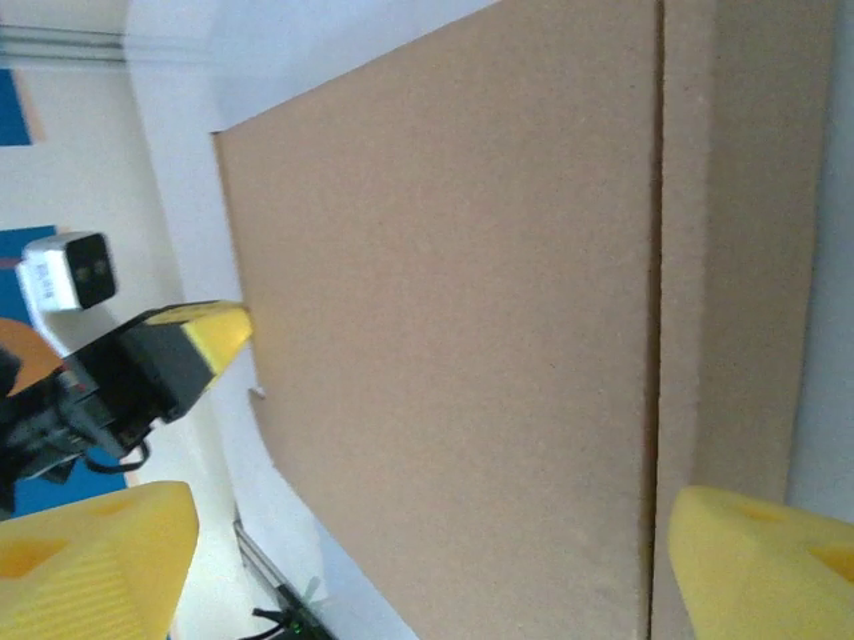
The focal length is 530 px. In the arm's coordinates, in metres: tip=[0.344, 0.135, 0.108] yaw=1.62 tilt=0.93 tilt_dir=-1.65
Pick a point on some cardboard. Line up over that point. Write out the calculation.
Cardboard: at (514, 227)
Going straight down, the gripper lands at: (601, 421)
Gap right in the image ≈ -0.030 m
Gap up in the image ≈ 0.041 m
Image right, in the arm's axes = (cos(yaw), sin(yaw)) = (cos(1.62), sin(1.62)) = (-0.049, 0.999)
Image up, in the arm's axes = (-sin(yaw), cos(yaw)) = (-0.999, -0.049)
Move = gap right * image right + gap up * image up = -0.030 * (-0.049, 0.999) + 0.041 * (-0.999, -0.049) = (-0.039, -0.032) m
Goal = tip + move = (0.344, 0.135) + (-0.039, -0.032) = (0.305, 0.103) m
Distance to move = sqrt((-0.039)^2 + (-0.032)^2) = 0.050 m
Lined up before moving (within 0.02 m)? 0.050 >= 0.02, so no
